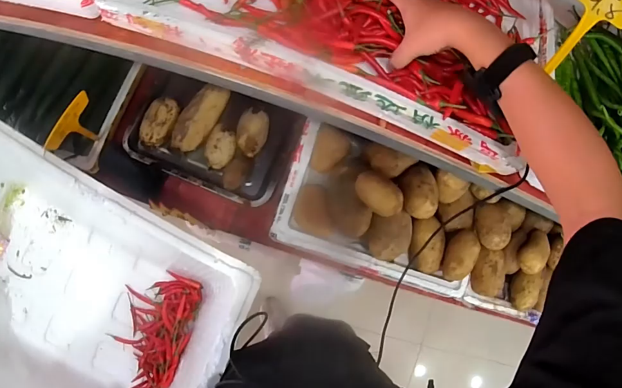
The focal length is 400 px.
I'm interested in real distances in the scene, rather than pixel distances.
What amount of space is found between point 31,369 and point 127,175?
1.529 feet

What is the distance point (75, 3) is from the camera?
39.9 centimetres

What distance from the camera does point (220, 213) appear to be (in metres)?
0.80

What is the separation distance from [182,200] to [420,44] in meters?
0.58

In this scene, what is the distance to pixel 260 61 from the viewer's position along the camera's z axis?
16.83 inches

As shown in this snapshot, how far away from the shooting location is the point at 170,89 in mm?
794

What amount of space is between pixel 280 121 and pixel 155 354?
0.56 metres

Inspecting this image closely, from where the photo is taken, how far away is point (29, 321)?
2.151 feet

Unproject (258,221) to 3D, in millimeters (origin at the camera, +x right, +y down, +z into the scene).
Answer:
(-104, 54, 786)

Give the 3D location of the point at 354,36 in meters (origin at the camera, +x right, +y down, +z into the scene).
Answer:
(0.050, -0.183, 0.432)

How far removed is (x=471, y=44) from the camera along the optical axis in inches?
13.98

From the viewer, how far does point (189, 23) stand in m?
0.42

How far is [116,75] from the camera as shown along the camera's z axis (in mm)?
765

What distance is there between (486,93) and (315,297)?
2.699ft

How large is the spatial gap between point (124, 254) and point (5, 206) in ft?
1.02

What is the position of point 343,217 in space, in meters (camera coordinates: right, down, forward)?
(0.063, 0.045, 0.758)

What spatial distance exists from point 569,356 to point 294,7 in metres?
0.46

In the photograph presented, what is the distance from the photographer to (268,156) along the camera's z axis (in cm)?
83.1
